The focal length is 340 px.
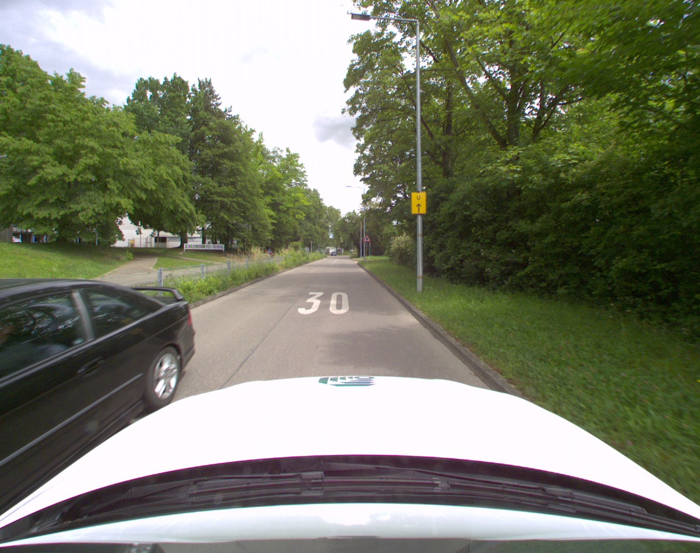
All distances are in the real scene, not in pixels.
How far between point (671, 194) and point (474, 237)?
17.6 ft

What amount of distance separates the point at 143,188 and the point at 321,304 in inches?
878

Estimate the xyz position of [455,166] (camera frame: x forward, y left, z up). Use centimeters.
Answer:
(1498, -462, 483)

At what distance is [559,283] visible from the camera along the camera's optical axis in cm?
794

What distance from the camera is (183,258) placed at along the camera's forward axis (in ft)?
96.5

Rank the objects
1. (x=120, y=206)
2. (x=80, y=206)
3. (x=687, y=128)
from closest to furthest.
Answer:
(x=687, y=128), (x=80, y=206), (x=120, y=206)

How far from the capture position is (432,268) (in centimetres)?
1570

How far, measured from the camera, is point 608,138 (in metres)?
5.41

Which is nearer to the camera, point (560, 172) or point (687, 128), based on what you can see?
point (687, 128)

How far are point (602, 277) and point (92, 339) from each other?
8.17 meters

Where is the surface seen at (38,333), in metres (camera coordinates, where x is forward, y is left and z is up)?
(2.67, 2.44, -0.44)

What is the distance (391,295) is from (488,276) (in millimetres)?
2922

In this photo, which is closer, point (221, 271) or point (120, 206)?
point (221, 271)

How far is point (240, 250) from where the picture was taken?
4163cm

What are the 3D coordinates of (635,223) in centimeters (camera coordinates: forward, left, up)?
(549, -450, 84)

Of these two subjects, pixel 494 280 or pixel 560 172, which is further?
pixel 494 280

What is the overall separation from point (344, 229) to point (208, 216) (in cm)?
4632

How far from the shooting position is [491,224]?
30.5 ft

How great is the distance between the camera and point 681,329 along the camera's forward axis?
15.5ft

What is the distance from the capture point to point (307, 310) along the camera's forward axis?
847cm

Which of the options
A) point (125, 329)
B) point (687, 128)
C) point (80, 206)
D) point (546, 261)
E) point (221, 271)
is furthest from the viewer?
point (80, 206)

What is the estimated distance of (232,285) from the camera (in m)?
12.7

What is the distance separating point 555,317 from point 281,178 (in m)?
48.4
